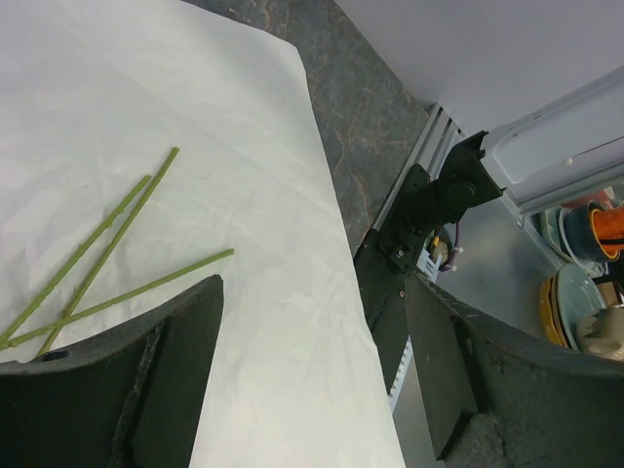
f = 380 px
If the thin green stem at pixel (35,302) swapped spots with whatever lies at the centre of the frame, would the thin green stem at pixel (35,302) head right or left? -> right
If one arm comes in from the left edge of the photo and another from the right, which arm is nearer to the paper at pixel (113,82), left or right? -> left
